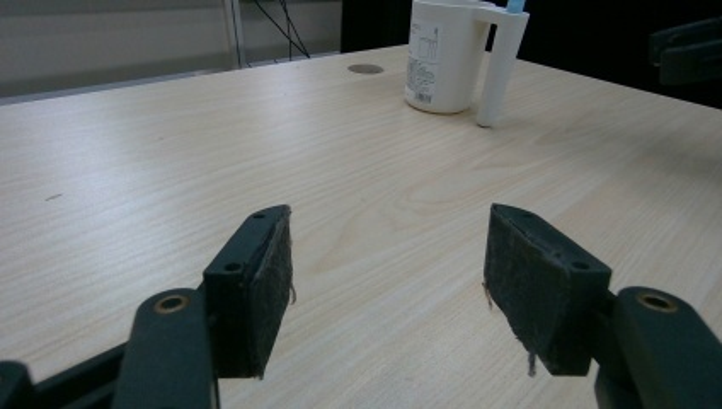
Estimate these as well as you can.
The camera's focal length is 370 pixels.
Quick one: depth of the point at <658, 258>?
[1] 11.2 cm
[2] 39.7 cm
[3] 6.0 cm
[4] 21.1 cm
4
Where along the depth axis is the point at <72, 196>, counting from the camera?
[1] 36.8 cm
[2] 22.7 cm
2
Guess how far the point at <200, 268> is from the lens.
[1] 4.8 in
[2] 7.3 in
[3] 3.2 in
2
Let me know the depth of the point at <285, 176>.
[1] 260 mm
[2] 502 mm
1
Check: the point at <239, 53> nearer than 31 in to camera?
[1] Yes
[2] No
2
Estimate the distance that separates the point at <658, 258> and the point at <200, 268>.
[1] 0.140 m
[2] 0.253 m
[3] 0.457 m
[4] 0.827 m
2
